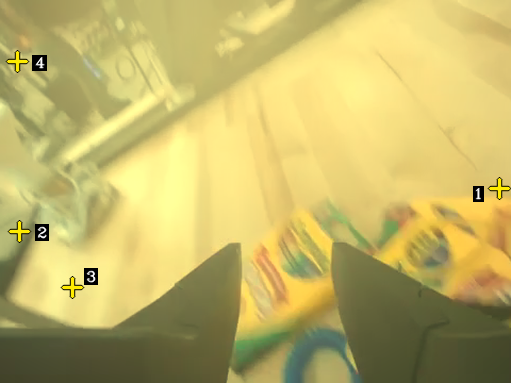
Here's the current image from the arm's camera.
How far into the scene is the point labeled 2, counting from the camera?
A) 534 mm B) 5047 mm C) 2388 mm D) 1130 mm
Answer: A)
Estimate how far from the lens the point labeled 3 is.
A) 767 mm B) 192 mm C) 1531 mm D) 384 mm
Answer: D)
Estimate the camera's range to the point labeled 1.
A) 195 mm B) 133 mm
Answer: A)
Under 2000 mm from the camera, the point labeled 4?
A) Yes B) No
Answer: B)
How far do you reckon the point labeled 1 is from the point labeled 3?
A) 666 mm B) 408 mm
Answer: B)
